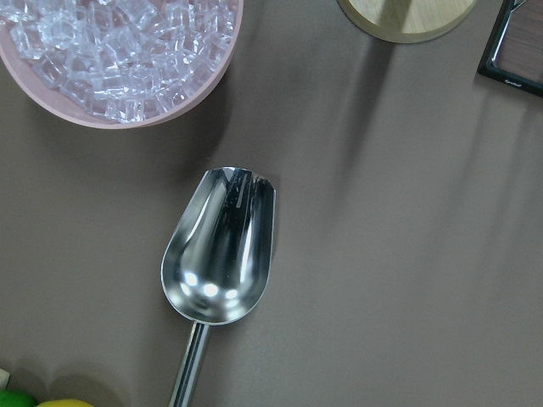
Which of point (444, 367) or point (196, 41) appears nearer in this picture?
point (196, 41)

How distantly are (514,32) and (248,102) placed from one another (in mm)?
269

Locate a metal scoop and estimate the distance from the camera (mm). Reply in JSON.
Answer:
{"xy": [221, 247], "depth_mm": 369}

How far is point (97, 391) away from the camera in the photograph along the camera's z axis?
404mm

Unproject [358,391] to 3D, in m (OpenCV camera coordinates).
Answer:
(0.086, 0.191, 0.395)

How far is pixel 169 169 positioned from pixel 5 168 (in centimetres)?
17.1

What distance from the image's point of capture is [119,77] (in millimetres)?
334

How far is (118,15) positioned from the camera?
0.341 metres

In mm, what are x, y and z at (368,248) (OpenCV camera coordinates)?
(96, 47, 393)

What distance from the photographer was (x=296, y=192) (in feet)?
1.294

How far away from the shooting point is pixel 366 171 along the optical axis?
392mm

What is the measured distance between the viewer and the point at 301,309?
39.6 cm

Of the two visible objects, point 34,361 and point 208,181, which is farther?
point 34,361

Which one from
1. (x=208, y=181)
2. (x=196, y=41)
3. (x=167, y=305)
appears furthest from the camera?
(x=167, y=305)

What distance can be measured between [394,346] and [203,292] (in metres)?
0.199

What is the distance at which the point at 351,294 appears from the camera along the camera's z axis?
1.292 ft

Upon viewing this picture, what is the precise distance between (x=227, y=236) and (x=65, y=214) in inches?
6.85

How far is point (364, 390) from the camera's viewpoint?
0.394m
